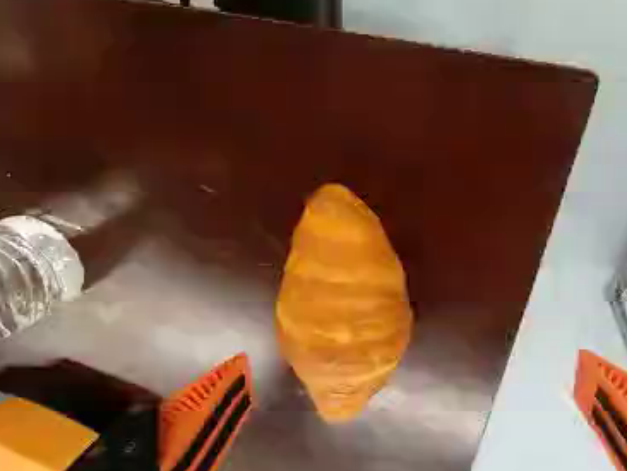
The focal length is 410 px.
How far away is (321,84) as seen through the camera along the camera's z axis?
19.3 cm

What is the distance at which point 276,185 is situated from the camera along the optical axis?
22.5 cm

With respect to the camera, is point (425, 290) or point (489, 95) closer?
point (489, 95)

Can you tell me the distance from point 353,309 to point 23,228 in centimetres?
22.0

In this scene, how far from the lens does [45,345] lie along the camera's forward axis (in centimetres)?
37.8

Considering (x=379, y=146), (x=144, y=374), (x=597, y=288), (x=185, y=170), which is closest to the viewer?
(x=379, y=146)

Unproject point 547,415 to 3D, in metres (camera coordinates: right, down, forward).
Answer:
(0.693, 0.544, 1.085)

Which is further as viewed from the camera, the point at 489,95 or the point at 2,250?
the point at 2,250

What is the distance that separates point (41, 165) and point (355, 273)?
206 mm

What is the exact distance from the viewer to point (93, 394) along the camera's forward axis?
1.278ft

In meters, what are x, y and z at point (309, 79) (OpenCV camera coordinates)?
(-0.001, -0.069, 0.194)

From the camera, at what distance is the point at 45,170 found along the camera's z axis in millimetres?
286

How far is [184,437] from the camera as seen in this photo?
0.14m

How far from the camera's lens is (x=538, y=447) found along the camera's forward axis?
1146mm

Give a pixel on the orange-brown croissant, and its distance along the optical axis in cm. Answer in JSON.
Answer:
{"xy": [343, 302], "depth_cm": 19.0}

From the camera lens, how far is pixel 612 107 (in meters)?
0.73

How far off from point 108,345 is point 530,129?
0.33 m

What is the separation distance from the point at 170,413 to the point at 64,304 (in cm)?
23.3
